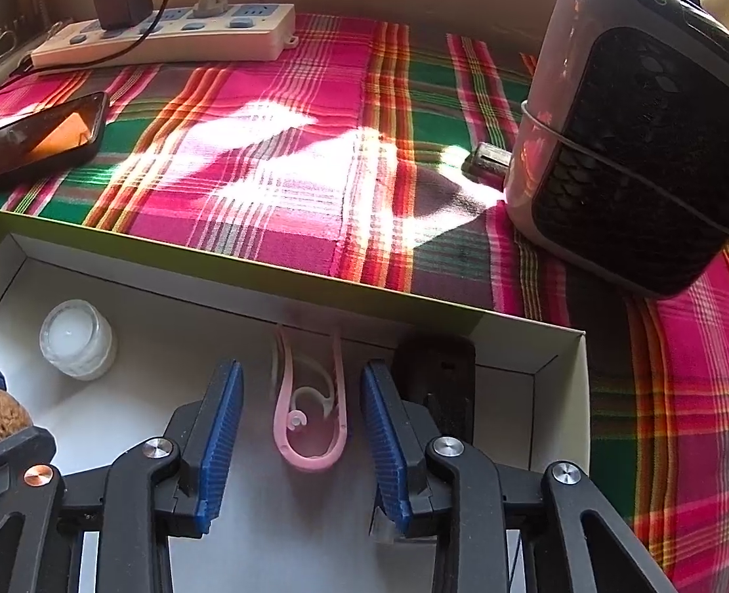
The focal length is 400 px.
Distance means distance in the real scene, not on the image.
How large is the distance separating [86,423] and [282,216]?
0.121 meters

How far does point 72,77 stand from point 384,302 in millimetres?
344

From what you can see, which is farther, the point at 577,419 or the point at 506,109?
the point at 506,109

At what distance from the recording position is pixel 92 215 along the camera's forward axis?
16.5 cm

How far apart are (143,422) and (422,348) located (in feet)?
0.322

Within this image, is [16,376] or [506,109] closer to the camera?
[16,376]

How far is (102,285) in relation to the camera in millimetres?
145

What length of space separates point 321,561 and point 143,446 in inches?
2.78

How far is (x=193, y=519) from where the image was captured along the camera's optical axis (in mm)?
63

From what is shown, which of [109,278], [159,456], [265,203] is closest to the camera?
[159,456]

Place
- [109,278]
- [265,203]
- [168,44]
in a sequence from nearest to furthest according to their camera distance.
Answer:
[109,278], [265,203], [168,44]

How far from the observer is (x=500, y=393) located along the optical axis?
0.143 meters

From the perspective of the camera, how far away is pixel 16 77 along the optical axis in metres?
0.259

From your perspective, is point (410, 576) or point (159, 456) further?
point (410, 576)

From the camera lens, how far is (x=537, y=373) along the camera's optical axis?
0.143 metres

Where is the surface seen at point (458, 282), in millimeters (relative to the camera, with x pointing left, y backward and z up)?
(-41, -170, 6)

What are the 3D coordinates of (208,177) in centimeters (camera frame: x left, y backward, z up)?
(7.7, -18.6, 6.0)

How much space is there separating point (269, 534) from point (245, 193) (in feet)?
0.483

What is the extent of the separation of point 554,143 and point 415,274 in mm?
79

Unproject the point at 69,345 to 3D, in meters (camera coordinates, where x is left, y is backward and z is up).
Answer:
(0.101, -0.113, -0.019)

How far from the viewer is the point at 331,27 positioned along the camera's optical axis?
12.05 inches

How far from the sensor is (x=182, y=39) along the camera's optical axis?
239 mm

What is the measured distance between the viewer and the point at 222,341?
0.460 ft
